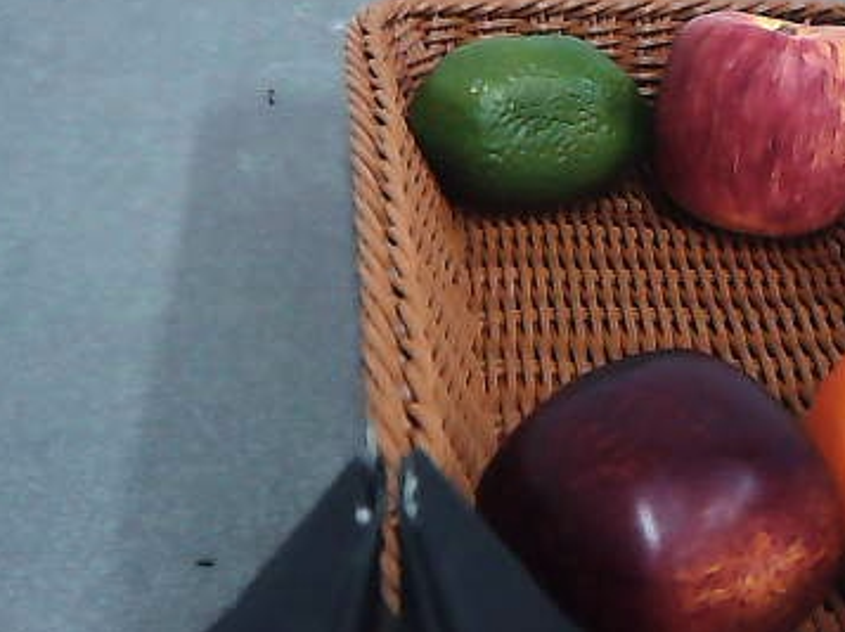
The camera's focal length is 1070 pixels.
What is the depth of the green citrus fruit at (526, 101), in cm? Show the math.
Physical size ≈ 5.8 cm
Edges: (523, 37), (533, 209)
Size in the image = sqrt((533 - 523)^2 + (209 - 37)^2) = 172 px
Depth = focal length * physical size / size in the image = 1070 * 5.8 / 172 = 36.1 cm
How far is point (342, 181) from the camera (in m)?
0.413
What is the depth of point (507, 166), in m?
0.348
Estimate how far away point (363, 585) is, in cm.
9.5
